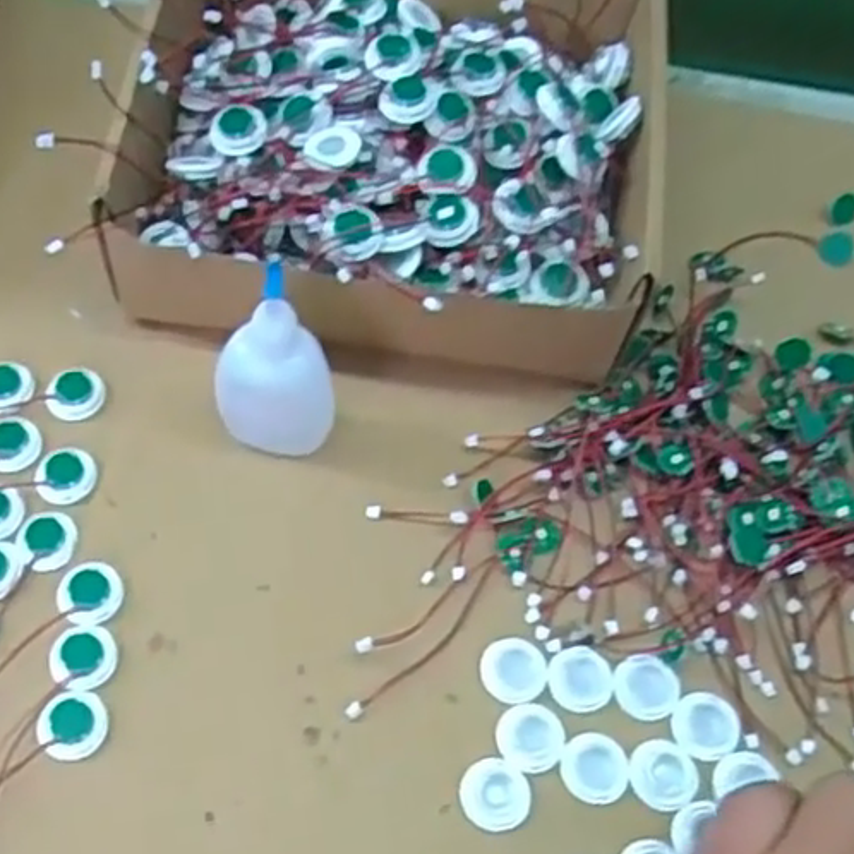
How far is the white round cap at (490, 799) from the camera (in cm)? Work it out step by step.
Endpoints: (494, 756), (494, 833)
Physical span ~ 2.6 cm
Span in pixels = 833 - 756 = 77 px
Focal length ~ 1080 px
Depth = focal length * physical span / span in pixels = 1080 * 2.6 / 77 = 36.5 cm
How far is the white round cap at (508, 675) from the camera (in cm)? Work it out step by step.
Endpoints: (478, 671), (547, 671)
Physical span ~ 2.4 cm
Span in pixels = 547 - 478 = 69 px
Depth = focal length * physical span / span in pixels = 1080 * 2.4 / 69 = 37.6 cm
